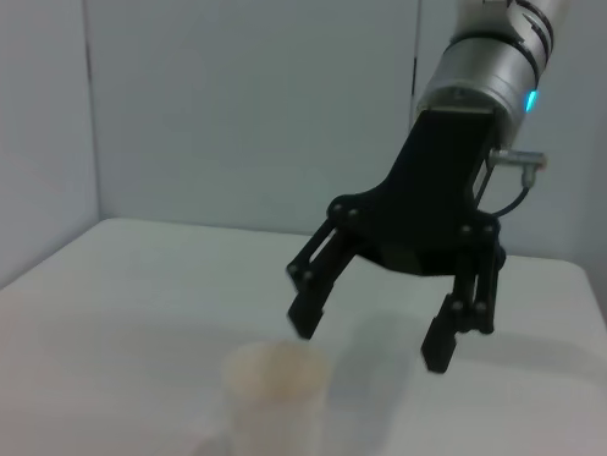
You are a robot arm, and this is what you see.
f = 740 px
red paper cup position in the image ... Not visible
